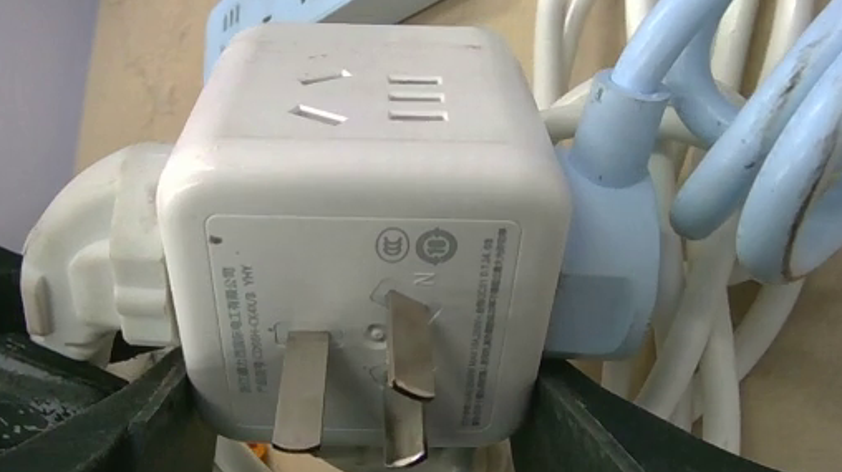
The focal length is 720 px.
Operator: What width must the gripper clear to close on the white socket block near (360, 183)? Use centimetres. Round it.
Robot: 5 cm
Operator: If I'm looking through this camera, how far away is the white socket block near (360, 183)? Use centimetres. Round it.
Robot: 9 cm
